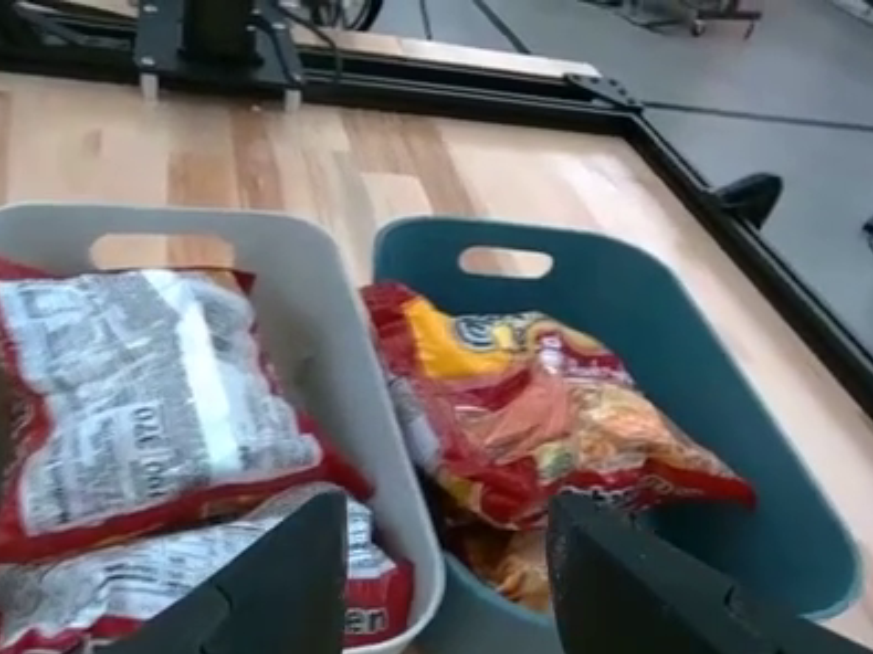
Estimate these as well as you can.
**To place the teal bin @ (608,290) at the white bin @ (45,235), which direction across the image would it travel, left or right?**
left

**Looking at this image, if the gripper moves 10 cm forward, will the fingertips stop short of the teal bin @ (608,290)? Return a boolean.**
true

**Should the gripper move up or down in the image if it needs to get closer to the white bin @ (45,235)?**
up

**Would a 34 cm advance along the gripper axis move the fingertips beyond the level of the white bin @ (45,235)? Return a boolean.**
true

